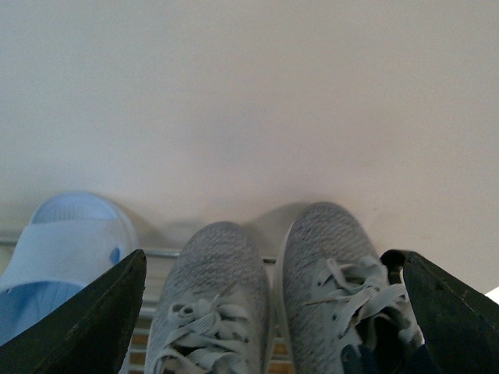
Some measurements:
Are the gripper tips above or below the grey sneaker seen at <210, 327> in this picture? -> Above
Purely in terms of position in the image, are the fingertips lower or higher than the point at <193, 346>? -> Higher
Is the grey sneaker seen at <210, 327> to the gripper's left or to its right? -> Left
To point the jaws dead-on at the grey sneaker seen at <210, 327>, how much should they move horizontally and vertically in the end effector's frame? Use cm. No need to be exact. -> Left by 3 cm; down by 8 cm
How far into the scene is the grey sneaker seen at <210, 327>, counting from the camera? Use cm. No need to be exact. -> Around 17 cm
